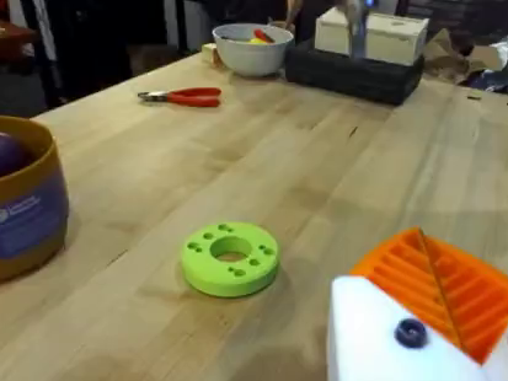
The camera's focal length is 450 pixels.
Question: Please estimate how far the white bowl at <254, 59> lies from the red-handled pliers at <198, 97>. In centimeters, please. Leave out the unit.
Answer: 14.6

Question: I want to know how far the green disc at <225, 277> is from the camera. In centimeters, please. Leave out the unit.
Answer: 37.8

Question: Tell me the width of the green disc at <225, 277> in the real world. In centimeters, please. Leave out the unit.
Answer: 8.5

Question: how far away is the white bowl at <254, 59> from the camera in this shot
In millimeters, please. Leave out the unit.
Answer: 817

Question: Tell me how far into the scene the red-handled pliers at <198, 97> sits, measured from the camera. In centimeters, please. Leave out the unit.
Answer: 73.6

